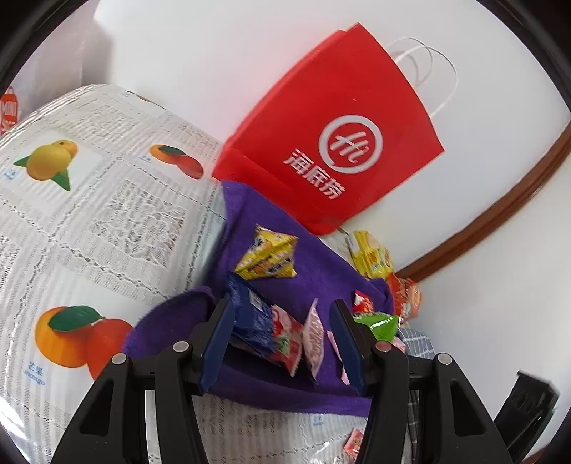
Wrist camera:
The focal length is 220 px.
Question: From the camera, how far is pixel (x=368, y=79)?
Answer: Pixel (x=368, y=79) sits about 17.5 cm away.

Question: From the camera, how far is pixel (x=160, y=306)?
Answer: Pixel (x=160, y=306) sits about 10.8 cm away.

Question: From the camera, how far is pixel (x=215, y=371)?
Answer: Pixel (x=215, y=371) sits about 7.5 cm away.

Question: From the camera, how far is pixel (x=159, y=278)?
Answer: Pixel (x=159, y=278) sits about 15.0 cm away.

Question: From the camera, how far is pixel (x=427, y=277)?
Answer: Pixel (x=427, y=277) sits about 63.9 cm away.

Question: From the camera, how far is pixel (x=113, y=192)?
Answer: Pixel (x=113, y=192) sits about 15.2 cm away.

